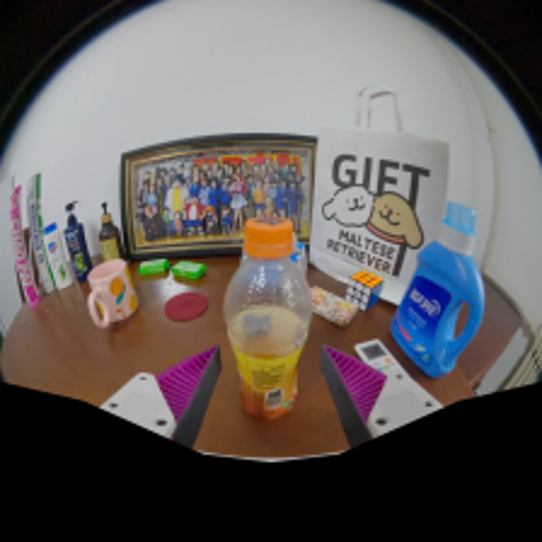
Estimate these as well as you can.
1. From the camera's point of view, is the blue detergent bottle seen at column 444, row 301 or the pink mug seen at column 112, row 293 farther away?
pink mug
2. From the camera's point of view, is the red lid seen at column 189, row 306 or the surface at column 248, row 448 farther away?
red lid seen at column 189, row 306
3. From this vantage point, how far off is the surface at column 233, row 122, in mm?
525
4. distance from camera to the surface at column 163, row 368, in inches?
9.8
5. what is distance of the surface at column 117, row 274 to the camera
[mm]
307
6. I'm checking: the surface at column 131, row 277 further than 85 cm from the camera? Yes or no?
No.
